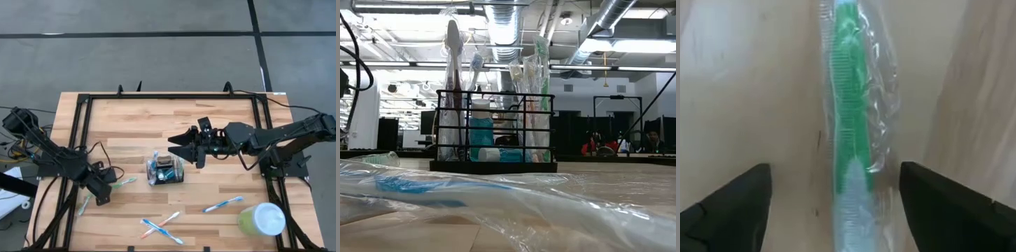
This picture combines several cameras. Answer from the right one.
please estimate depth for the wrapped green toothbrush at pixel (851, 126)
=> Approximately 9.8 centimeters.
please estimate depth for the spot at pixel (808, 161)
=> Approximately 9.7 centimeters.
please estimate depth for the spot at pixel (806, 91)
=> Approximately 9.3 centimeters.
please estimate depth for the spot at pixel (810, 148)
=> Approximately 9.7 centimeters.
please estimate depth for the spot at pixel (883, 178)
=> Approximately 10.4 centimeters.
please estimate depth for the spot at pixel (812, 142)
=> Approximately 9.6 centimeters.
